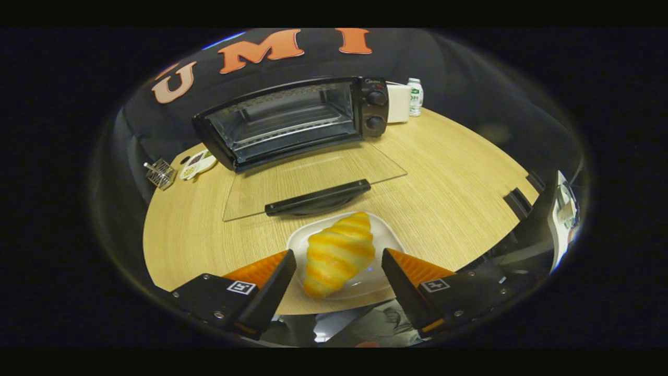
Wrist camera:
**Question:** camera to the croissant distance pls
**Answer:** 6.4 inches

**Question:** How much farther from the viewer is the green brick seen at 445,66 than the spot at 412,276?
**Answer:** No green brick in this image

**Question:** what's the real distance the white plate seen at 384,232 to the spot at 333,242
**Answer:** 3.2 inches

